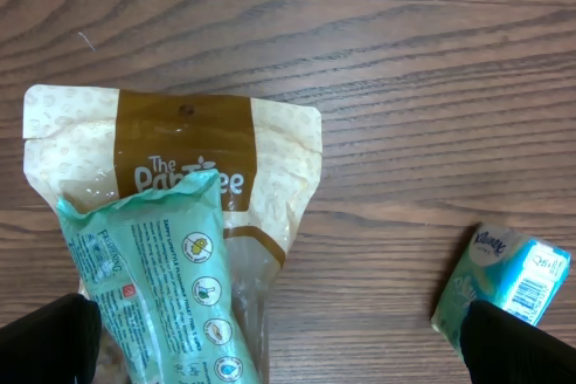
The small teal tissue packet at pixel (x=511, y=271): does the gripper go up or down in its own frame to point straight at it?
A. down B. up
A
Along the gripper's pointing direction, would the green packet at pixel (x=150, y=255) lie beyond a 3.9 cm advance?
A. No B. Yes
B
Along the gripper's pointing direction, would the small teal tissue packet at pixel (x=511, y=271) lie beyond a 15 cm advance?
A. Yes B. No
B
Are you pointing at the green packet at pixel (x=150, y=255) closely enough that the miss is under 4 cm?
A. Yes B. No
B
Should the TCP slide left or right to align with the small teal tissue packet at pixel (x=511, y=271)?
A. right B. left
A
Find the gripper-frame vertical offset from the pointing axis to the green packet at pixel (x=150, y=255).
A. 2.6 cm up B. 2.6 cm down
B
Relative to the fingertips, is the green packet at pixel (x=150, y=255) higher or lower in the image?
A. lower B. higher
B
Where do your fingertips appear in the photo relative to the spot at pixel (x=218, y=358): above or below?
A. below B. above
B
